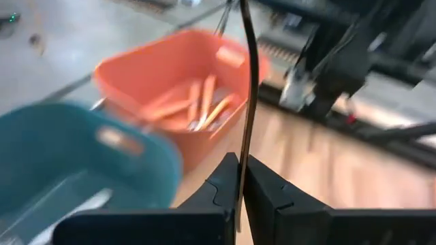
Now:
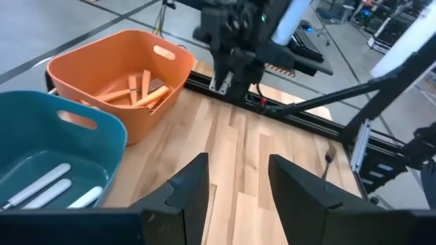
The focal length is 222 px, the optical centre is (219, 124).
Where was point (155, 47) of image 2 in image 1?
[219, 51]
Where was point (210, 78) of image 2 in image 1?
[281, 89]
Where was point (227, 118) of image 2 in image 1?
[304, 140]
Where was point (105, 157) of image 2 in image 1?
[151, 191]
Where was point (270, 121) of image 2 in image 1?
[362, 147]
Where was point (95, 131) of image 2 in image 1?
[140, 157]
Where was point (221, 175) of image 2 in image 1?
hidden
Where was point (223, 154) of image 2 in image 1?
hidden
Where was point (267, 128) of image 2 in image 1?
[359, 157]
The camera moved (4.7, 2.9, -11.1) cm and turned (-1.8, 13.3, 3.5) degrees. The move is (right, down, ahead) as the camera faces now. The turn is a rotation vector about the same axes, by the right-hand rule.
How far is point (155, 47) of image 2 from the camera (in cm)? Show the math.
Same point in image 1: (219, 51)
Lens distortion: small
Corrected for the turn = (219, 51) rotated by (1.8, -13.3, -3.5) degrees = (161, 43)
Parallax in x = 161 - 155 = 6 px, too small to triangulate
Depth by eye ~ 55.5 cm
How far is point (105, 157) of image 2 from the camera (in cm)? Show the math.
Same point in image 1: (151, 191)
Lens distortion: small
Corrected for the turn = (151, 191) rotated by (1.8, -13.3, -3.5) degrees = (95, 196)
Parallax in y = 196 - 157 = 39 px
Pixels from centre = 196 - 124 = 72 px
Depth = (focal length * move down - pixels from centre * move ahead) / parallax = (222 * 2.9 - 72 * (-11.1)) / 39 = (643.8 - (-799.2)) / 39 = 1443 / 39 = 37.0 cm
